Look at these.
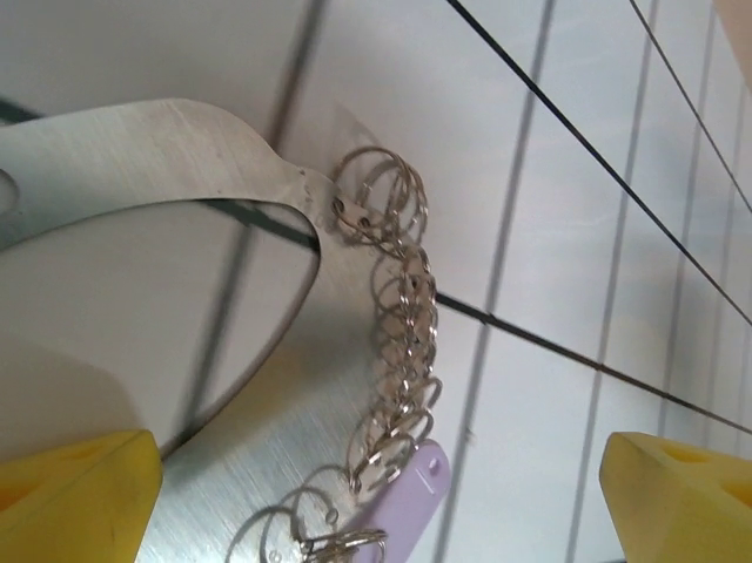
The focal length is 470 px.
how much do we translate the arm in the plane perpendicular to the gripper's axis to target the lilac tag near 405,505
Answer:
Move 0.009m to the right and 0.058m down.
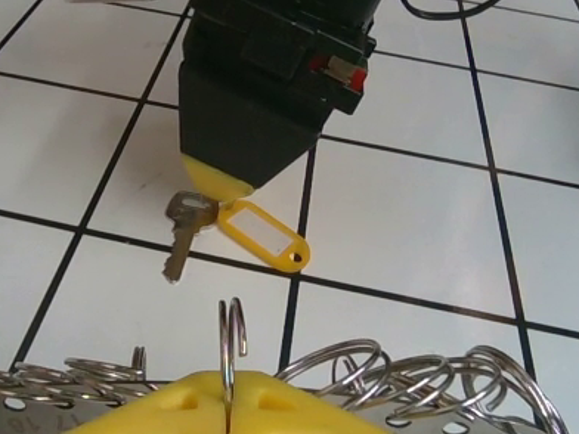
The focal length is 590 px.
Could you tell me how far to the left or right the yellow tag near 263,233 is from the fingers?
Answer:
0.018m to the right.
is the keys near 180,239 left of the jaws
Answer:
yes
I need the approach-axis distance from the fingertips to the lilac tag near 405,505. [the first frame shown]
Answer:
That'd be 0.034m.
